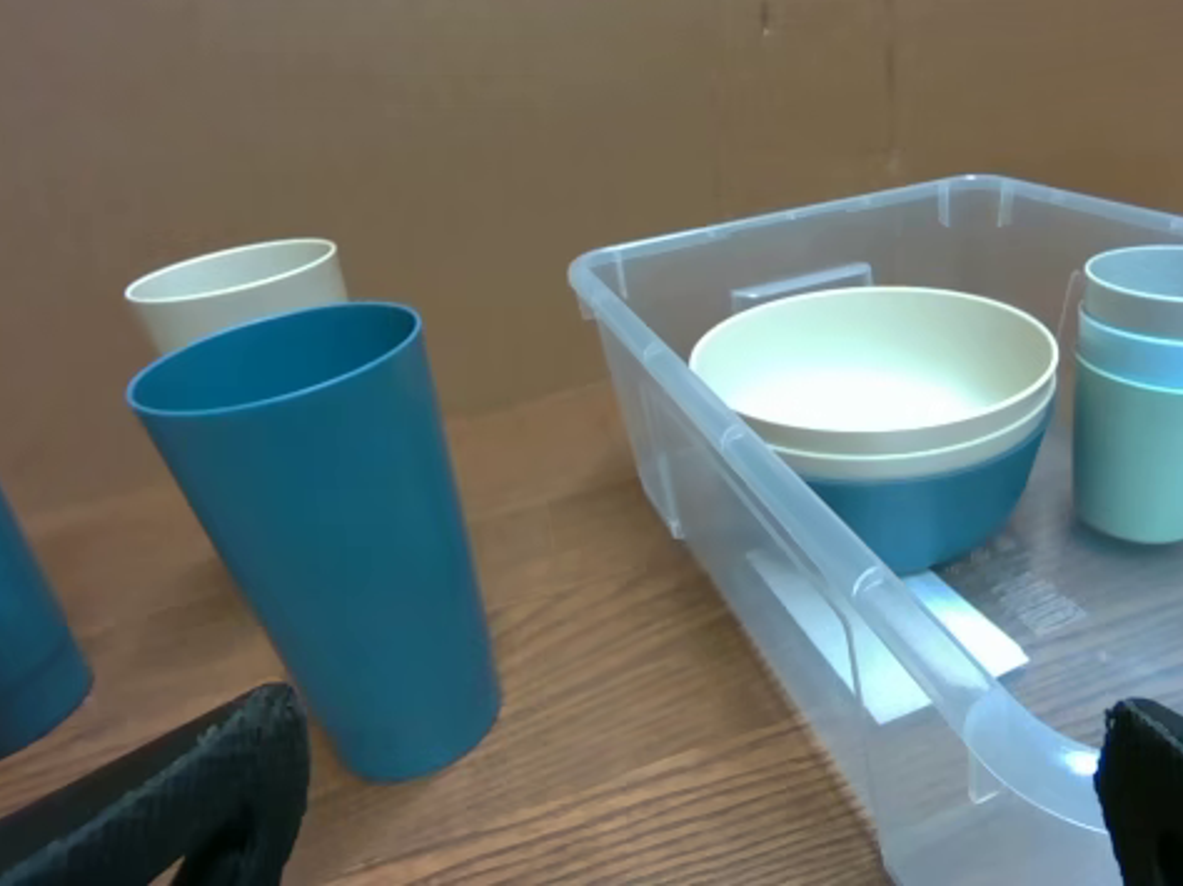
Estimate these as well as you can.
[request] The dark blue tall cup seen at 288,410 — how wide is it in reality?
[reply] Around 7.6 centimeters across.
